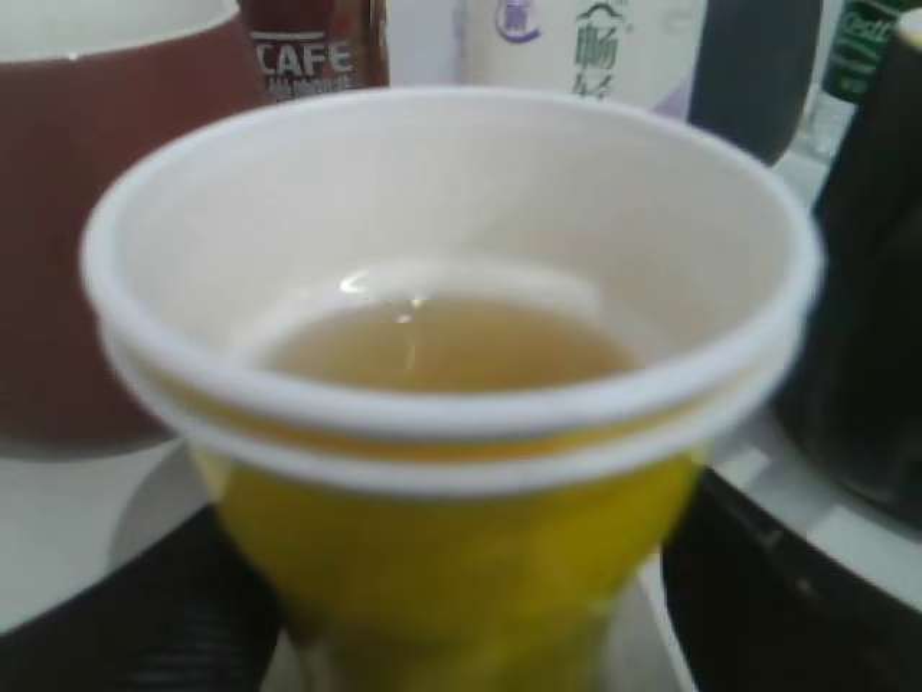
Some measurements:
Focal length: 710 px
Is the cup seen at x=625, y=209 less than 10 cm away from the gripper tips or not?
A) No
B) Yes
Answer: B)
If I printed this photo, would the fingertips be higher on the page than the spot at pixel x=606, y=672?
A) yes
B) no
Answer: A)
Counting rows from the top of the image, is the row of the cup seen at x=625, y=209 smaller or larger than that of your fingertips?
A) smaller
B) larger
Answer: A)
